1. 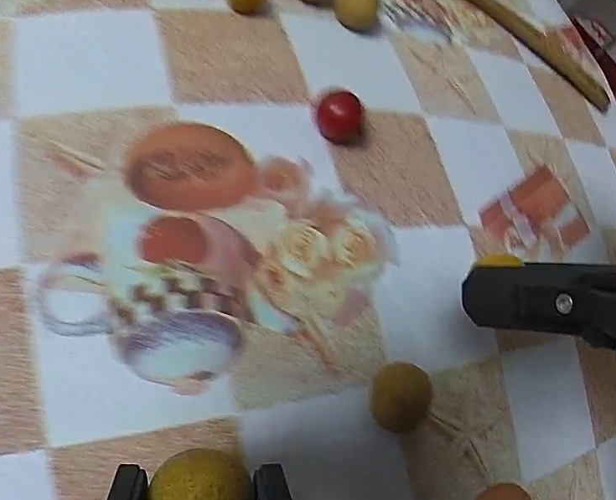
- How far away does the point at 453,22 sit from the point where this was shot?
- About 32.5 centimeters
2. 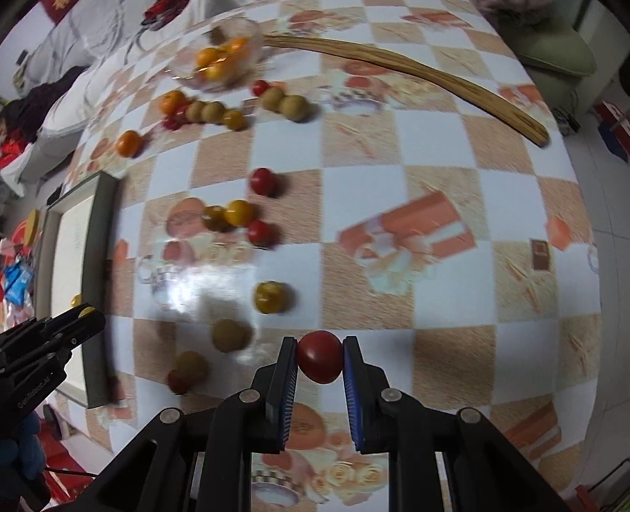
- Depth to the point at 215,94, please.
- About 26.6 centimeters
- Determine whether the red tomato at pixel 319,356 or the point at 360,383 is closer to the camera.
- The point at 360,383
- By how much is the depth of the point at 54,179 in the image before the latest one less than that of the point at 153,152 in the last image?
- 9.1 centimeters
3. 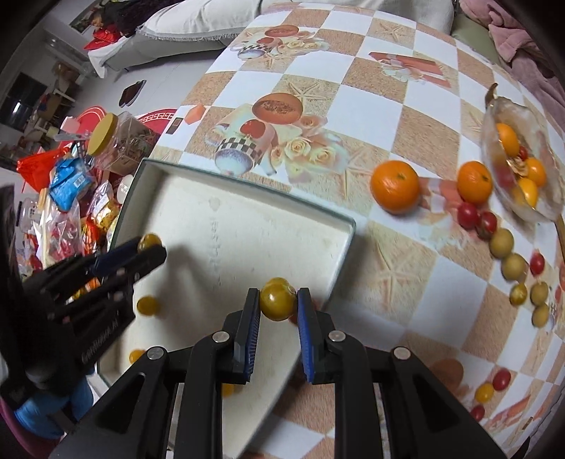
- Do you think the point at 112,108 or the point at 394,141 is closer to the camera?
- The point at 394,141
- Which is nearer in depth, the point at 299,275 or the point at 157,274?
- The point at 299,275
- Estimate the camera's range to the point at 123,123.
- About 33.5 centimeters
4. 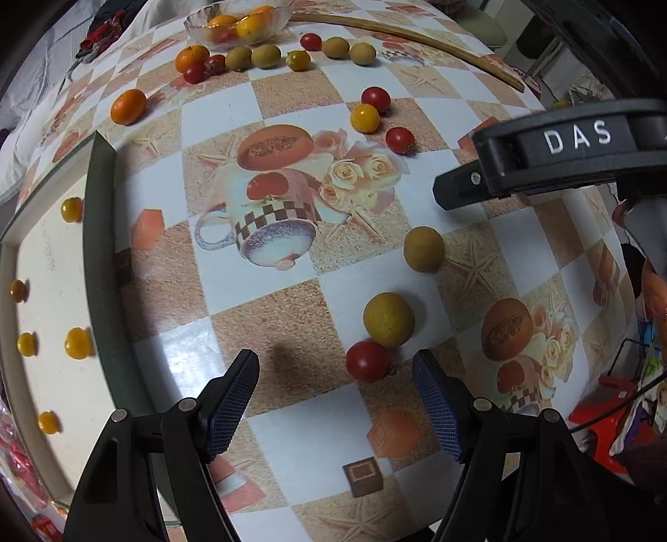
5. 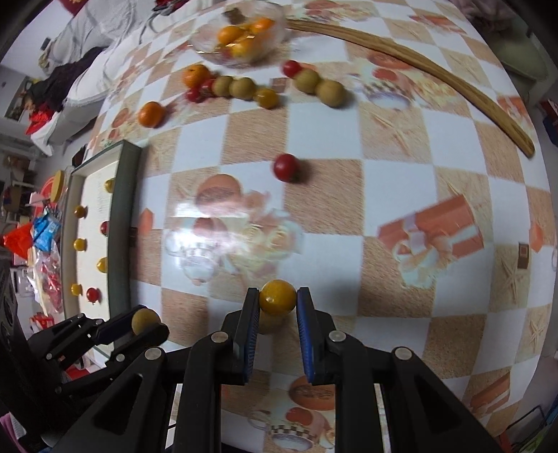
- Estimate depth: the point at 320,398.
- About 15.0 centimeters
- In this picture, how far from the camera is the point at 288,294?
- About 11.4 centimeters
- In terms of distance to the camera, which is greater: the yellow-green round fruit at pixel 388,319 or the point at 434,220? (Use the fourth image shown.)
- The point at 434,220
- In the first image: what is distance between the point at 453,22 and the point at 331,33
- About 11.4 centimeters
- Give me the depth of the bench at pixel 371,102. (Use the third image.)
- About 16.4 centimeters
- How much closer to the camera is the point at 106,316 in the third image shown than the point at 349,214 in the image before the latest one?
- 6.8 centimeters
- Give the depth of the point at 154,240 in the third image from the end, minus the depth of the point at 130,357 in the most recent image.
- 5.4 centimeters
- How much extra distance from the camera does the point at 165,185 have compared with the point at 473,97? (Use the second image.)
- About 5.7 centimeters
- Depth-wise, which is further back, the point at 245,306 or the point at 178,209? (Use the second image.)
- The point at 178,209
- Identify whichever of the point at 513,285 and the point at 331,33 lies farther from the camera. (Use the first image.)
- The point at 331,33
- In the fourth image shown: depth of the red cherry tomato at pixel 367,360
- About 12.0 centimeters
